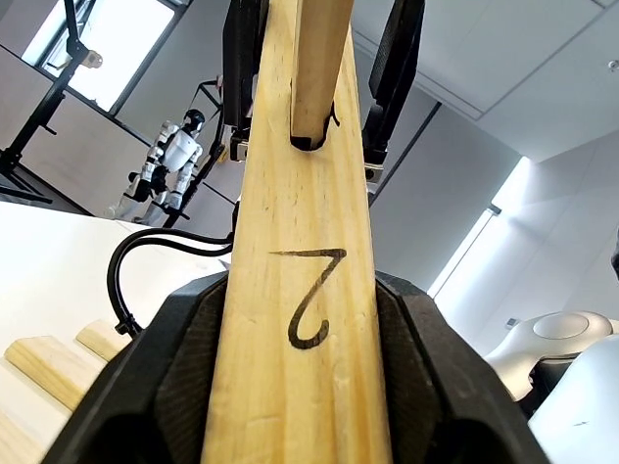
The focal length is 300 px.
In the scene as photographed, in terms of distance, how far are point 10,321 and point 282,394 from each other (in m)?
0.392

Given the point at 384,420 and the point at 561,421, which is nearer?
the point at 384,420

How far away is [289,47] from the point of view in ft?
0.438

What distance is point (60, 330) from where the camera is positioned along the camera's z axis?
33.5 cm

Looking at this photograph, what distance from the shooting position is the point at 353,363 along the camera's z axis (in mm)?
69

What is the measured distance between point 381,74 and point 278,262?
3.65 inches

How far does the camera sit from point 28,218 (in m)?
0.526

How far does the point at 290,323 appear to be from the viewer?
74 millimetres

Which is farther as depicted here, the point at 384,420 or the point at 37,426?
the point at 37,426

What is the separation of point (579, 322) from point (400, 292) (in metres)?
0.270

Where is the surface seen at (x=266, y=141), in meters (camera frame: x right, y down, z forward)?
(-0.015, -0.032, 0.107)

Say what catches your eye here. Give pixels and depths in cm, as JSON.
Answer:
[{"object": "raised leg", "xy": [320, 80], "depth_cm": 9.4}]

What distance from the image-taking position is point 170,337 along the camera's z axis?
5.9 centimetres

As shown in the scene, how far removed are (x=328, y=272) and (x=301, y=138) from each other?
2.00 inches

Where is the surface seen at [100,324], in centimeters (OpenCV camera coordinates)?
(-26.5, 11.8, 37.0)

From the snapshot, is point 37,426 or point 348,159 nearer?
point 348,159

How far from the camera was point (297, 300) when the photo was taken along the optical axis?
0.077 metres

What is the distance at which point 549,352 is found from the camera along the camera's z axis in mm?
235
